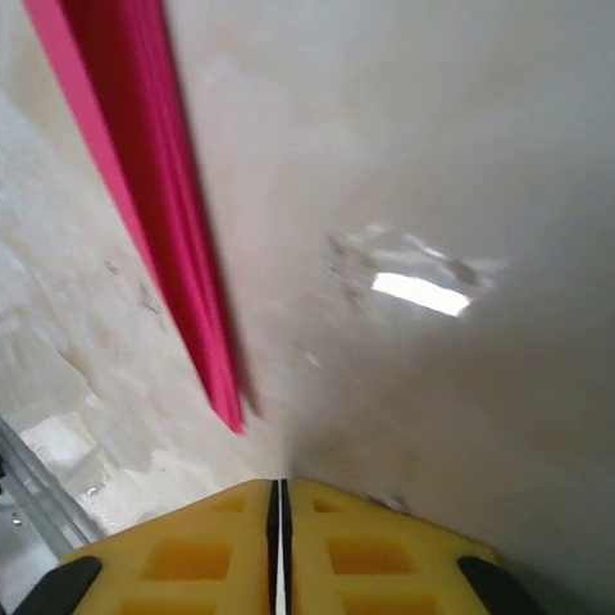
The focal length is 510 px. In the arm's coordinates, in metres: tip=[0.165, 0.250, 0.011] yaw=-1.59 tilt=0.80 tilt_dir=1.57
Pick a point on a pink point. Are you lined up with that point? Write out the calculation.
Pink point: pixel (227, 397)
Going straight down, the gripper lands at: (292, 495)
Gap right in the picture ~ -0.015 m
Gap up in the picture ~ 0.017 m
Picture right, in the arm's axes = (cos(yaw), sin(yaw)) = (cos(-1.59), sin(-1.59)) = (-0.019, -1.000)
Picture up, in the arm's axes = (-sin(yaw), cos(yaw)) = (1.000, -0.019)
Move = gap right * picture right + gap up * picture up = -0.015 * (-0.019, -1.000) + 0.017 * (1.000, -0.019) = (0.017, 0.015) m
New position = tip + move = (0.165, 0.250) + (0.017, 0.015) = (0.182, 0.265) m
Distance to move = sqrt(0.017**2 + 0.015**2) = 0.023 m
Lined up (within 0.02 m)? 0.023 >= 0.02, so no
